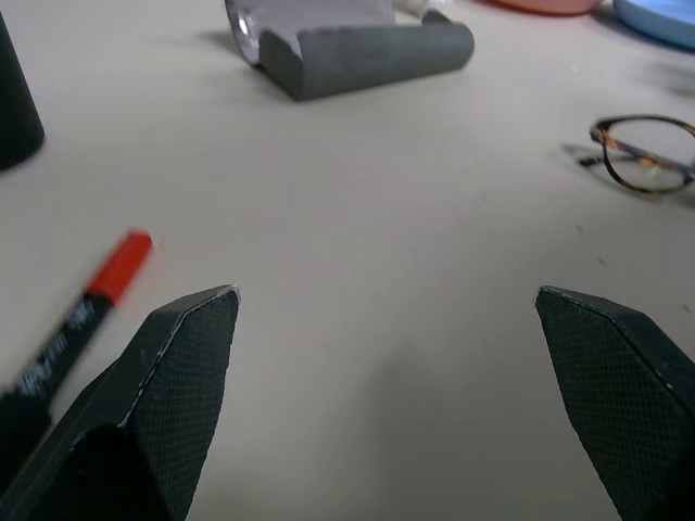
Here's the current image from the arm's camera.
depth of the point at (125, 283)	14 cm
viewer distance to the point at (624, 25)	46 cm
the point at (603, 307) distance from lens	8 cm
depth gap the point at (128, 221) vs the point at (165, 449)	9 cm
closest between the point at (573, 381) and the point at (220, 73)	the point at (573, 381)
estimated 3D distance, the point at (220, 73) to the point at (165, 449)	24 cm
